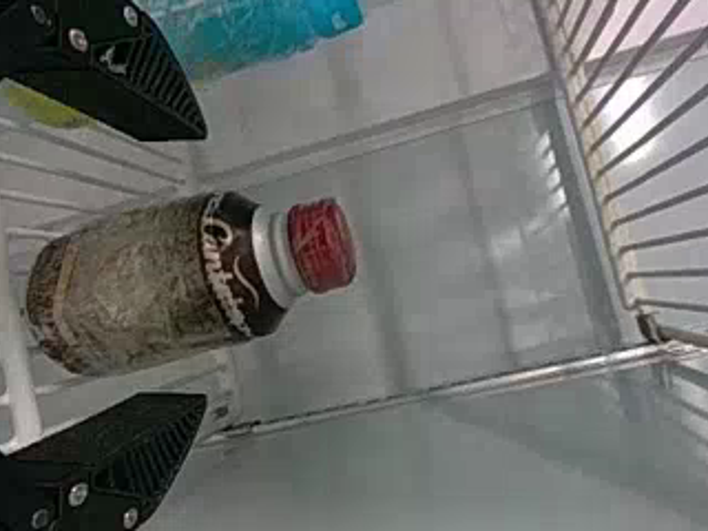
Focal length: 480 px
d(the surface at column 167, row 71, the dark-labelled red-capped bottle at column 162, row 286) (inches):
3.0
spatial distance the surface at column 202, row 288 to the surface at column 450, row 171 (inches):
8.5
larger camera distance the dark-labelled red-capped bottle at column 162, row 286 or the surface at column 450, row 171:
surface at column 450, row 171
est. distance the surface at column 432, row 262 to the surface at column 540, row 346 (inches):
3.7
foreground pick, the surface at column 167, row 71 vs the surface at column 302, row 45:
surface at column 167, row 71
